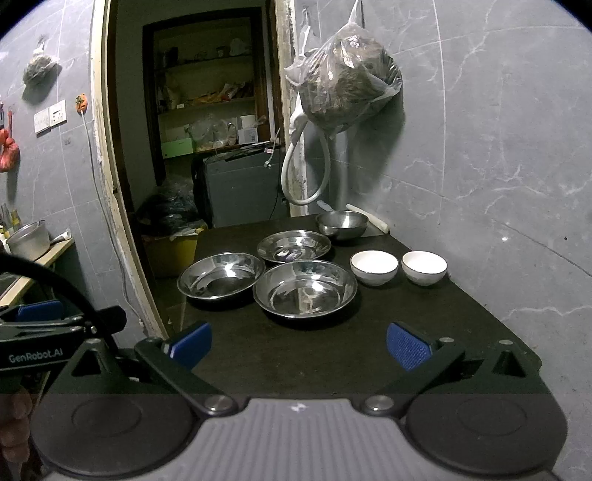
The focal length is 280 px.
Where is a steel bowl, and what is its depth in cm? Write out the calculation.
Position in the image: (299, 289)
Edge pixels: (253, 289), (356, 289)
Size in pixels = 356 - 253 = 103 px
True size ≈ 16.5 cm
Depth = focal length × true size / size in pixels = 280 × 16.5 / 103 = 44.9 cm
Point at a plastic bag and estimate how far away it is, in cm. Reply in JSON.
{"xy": [350, 77], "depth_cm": 47.9}
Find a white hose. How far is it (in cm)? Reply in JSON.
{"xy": [284, 184], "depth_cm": 90.6}
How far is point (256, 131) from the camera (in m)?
2.042
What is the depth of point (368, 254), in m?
0.514
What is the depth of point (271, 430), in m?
0.047
